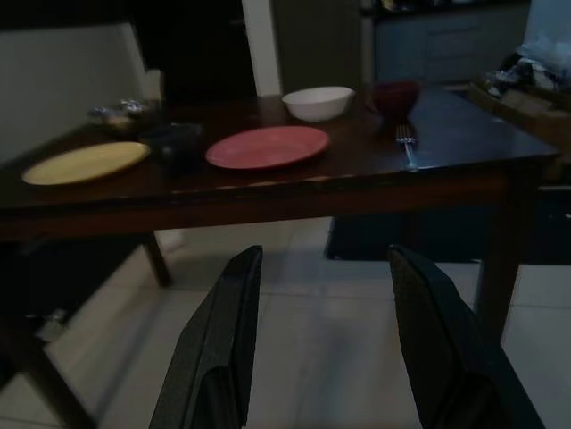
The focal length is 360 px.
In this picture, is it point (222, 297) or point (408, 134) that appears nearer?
point (222, 297)

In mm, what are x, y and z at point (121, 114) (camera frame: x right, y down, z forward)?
(-370, -216, 813)

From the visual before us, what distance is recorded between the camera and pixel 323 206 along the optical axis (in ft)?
1.644

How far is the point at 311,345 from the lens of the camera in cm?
105.1

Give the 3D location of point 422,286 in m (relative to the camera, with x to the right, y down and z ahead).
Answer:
(0.033, 0.018, 0.085)

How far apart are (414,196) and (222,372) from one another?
459 mm

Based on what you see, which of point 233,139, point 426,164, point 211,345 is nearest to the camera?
point 211,345

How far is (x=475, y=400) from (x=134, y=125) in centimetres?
86.6

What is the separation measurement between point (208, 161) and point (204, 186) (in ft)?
0.351

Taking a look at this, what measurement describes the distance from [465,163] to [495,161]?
35 mm

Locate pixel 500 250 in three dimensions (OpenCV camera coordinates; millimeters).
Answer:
(319, 60, 528)

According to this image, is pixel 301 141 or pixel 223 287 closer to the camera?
pixel 223 287

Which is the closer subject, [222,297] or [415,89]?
[222,297]

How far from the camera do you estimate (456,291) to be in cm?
8.4

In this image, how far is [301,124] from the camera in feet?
2.481

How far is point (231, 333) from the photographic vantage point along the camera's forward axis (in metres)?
0.072

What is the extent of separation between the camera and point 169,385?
2.58 inches

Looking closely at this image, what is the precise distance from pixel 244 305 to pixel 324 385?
96.1 centimetres

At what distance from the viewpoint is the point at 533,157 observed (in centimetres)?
44.5

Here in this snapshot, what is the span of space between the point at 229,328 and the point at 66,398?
100.8 centimetres

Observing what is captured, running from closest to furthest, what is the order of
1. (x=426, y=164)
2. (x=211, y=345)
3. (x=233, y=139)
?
(x=211, y=345)
(x=426, y=164)
(x=233, y=139)

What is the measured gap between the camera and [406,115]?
654 millimetres

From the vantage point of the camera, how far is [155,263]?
4.384 ft
